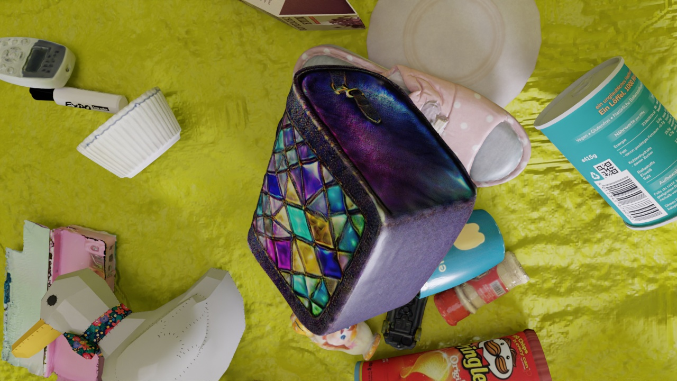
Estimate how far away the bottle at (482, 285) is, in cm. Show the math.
Edges: (439, 313), (520, 264)
Actual span ≈ 11.1 cm
Span in pixels = √((520 - 439)² + (313 - 264)²) = 95 px
Focal length ≈ 490 px
Depth = focal length · actual span / span in pixels = 490 · 11.1 / 95 = 57.3 cm
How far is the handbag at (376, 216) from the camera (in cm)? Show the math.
Edges: (327, 64), (327, 334)
Actual span ≈ 26.8 cm
Span in pixels = 334 - 64 = 270 px
Depth = focal length · actual span / span in pixels = 490 · 26.8 / 270 = 48.6 cm
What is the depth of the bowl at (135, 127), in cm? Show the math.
Edges: (83, 155), (163, 93)
Actual span ≈ 11.8 cm
Span in pixels = √((163 - 83)² + (155 - 93)²) = 101 px
Depth = focal length · actual span / span in pixels = 490 · 11.8 / 101 = 57.2 cm
